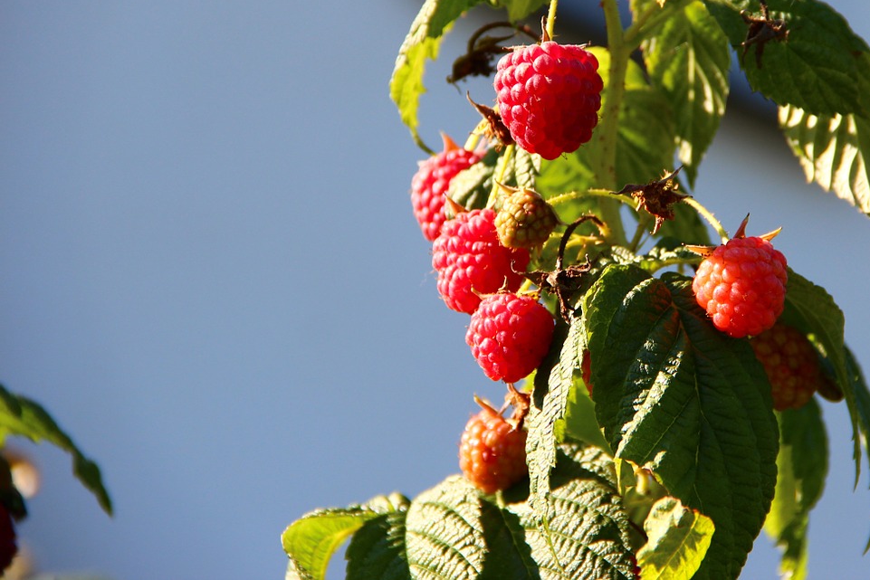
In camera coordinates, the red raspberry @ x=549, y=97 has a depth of 25.7 centimeters.
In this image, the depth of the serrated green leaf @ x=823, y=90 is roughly 28.4 centimeters.
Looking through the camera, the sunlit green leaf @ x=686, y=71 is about 32.0 centimeters away.
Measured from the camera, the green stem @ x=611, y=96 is 28.9 centimeters away.
